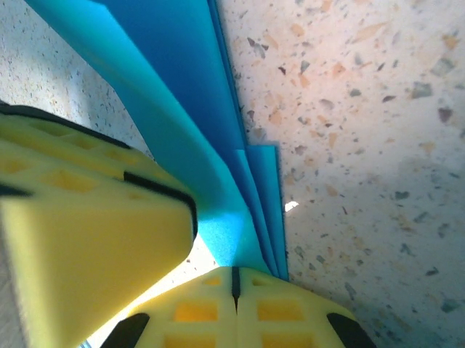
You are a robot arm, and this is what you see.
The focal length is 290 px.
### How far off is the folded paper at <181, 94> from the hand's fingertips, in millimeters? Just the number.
61

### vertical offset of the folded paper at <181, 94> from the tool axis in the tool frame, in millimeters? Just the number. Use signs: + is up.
58

